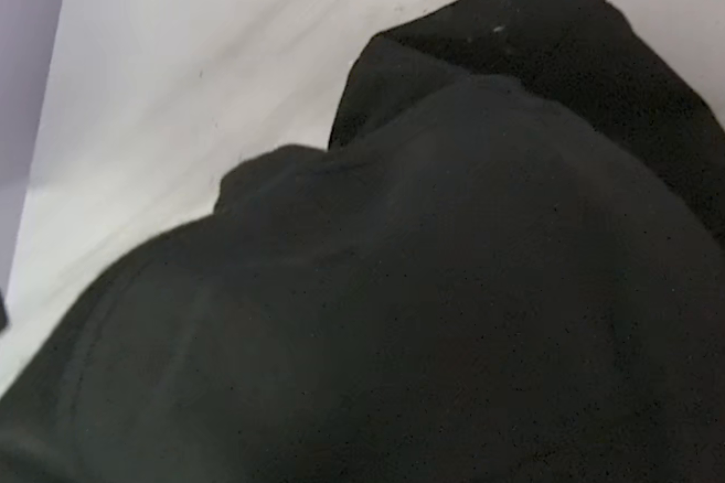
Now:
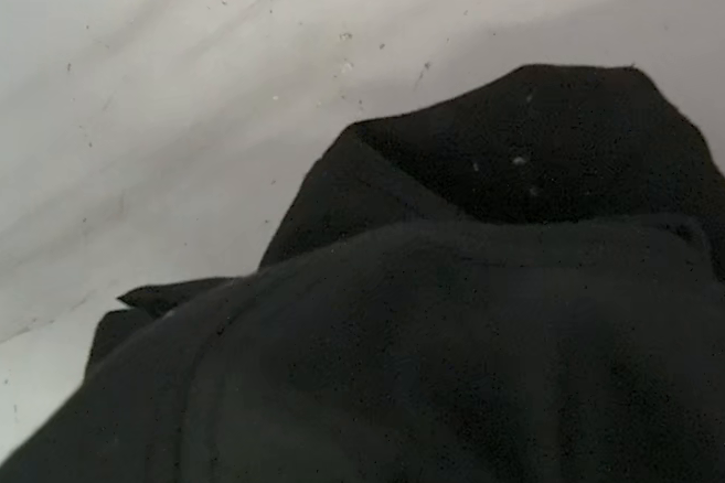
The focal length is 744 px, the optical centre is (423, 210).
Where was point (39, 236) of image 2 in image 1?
[179, 198]
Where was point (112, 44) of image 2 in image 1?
[232, 51]
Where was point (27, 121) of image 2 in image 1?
[170, 119]
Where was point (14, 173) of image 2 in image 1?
[160, 158]
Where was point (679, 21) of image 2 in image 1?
out of view
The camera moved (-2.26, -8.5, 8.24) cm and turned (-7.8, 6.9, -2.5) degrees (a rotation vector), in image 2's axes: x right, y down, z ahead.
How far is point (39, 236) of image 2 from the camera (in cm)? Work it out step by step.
In image 1: (179, 198)
Lens distortion: small
Without the rotation = (179, 198) rotated by (7.8, -6.9, 2.5) degrees = (74, 79)
Shift in y = 79 - 236 = -157 px
Pixels from centre = 79 - 210 = -131 px
Depth = (focal length * move down - pixels from centre * move ahead) / shift = (744 * (-8.5) - (-131) * 8.24) / (-157) = (-6324 - (-1079.44)) / (-157) = -5244.56 / (-157) = 33.4 cm
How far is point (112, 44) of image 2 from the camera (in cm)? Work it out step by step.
In image 1: (232, 51)
Lens distortion: small, but non-square pixels can throw off triangulation
Depth by eye ≈ 33.3 cm
